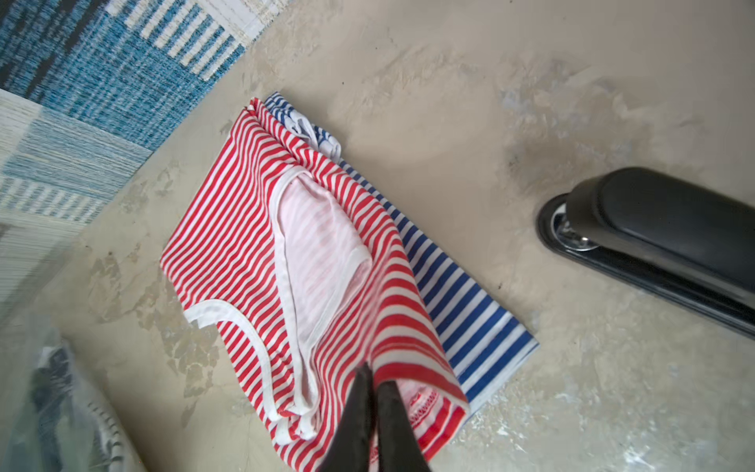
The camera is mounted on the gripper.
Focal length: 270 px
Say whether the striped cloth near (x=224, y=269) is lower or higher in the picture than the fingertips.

In the picture, the striped cloth near (x=224, y=269) appears higher than the fingertips.

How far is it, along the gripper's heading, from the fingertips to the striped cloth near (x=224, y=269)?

16 centimeters in the pointing direction.

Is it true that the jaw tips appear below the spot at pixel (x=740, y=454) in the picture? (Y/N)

N.

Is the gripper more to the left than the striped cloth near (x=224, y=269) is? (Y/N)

N

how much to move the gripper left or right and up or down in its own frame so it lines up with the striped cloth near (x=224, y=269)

It's 15 centimeters left and 6 centimeters down in the gripper's frame.

